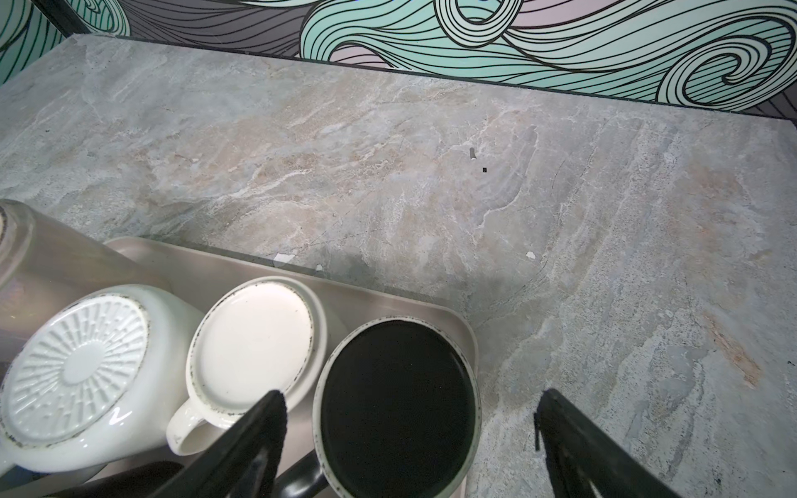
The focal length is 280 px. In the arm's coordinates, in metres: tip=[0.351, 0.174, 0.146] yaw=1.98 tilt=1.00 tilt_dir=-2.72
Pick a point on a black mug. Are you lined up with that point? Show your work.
Black mug: at (397, 440)
Where the gripper would land if lowered vertically: (408, 409)
Offset right in the picture ≈ -0.005 m
Offset up in the picture ≈ -0.011 m
Picture right, in the arm's axes = (cos(yaw), sin(yaw)) = (cos(1.98), sin(1.98)) = (-0.398, 0.917)
Picture up, in the arm's axes = (-sin(yaw), cos(yaw)) = (-0.917, -0.398)
Move = offset right × picture right + offset up × picture up = -0.005 × (-0.398, 0.917) + (-0.011) × (-0.917, -0.398) = (0.012, 0.000) m
New position = tip + move = (0.351, 0.174) + (0.012, 0.000) = (0.363, 0.174) m
Distance to move = √(0.012² + 0.000²) = 0.012 m
Lined up (within 0.02 m)? 0.012 < 0.02, so yes
